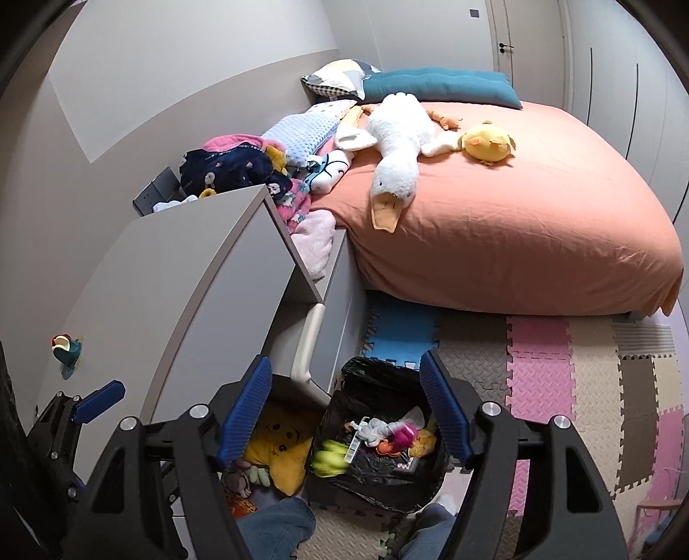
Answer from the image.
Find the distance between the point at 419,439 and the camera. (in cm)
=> 70.7
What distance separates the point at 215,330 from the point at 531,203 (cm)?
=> 86.1
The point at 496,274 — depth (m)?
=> 0.750
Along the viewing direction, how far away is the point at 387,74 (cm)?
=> 140.8
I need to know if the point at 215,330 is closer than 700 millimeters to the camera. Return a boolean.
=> True
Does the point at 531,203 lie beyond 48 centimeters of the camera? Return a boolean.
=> True
